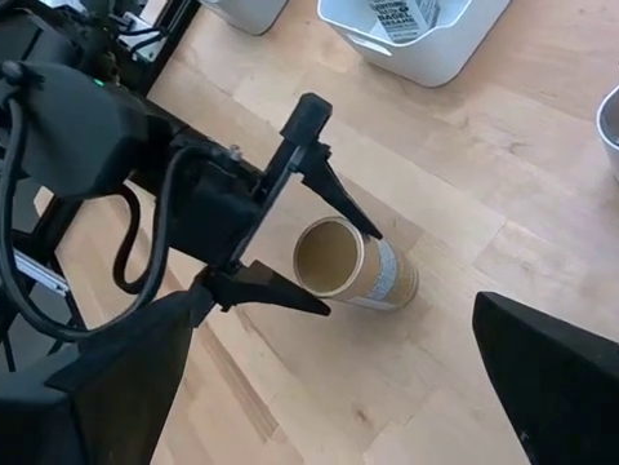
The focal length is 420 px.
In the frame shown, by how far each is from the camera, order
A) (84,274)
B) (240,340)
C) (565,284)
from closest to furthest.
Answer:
1. (565,284)
2. (240,340)
3. (84,274)

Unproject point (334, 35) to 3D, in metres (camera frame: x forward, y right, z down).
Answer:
(0.502, 0.030, -0.236)

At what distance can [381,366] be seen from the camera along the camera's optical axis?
369 millimetres

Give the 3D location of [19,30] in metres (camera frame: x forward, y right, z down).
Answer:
(0.267, -0.191, -0.133)

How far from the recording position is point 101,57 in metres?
0.255

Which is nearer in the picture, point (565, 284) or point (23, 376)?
point (23, 376)

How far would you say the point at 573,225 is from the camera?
1.041 feet

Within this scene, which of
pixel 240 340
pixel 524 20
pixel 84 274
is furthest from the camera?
pixel 84 274

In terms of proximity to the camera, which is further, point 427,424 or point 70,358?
point 427,424

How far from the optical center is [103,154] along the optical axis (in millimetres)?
203

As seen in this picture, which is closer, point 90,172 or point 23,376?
point 23,376

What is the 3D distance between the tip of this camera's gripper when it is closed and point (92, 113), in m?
0.166

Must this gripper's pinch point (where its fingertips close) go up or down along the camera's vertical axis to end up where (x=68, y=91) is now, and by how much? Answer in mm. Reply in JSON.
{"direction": "up", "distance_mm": 89}

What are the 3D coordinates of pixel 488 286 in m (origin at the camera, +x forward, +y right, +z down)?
(0.339, 0.142, 0.043)

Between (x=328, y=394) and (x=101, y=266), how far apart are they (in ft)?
1.484

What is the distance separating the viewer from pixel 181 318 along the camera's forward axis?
9.4 centimetres

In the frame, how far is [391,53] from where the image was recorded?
1.240 ft

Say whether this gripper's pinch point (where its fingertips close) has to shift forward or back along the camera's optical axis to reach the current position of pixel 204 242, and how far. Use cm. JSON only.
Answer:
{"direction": "forward", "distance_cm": 13.3}

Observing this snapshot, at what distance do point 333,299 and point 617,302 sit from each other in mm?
194

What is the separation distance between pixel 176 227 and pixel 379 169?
0.244 m

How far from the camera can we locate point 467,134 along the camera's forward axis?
1.247 feet

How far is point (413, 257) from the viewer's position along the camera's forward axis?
14.91 inches

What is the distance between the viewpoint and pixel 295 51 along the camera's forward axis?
532 millimetres

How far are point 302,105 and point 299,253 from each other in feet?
0.349

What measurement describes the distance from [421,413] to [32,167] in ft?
1.059

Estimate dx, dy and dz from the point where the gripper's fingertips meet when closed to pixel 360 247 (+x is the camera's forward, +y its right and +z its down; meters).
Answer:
(0.176, 0.028, -0.009)

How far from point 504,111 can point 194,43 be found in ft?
1.682
